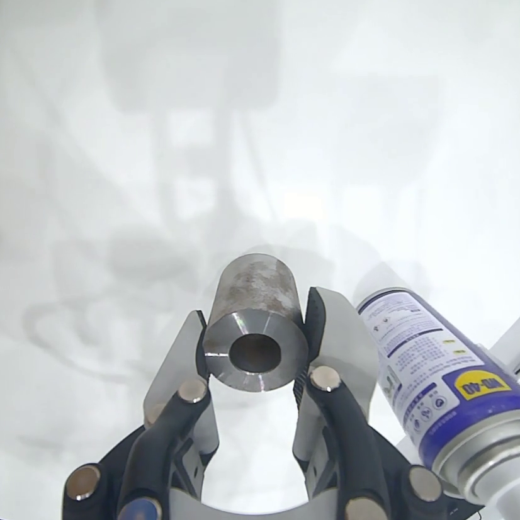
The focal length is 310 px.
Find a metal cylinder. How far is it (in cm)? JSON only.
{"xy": [255, 347], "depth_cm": 11.1}
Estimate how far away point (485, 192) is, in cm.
14.6
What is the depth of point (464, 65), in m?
0.12
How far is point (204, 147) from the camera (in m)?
0.13
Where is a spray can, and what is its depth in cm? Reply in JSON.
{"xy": [474, 425], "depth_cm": 9.7}
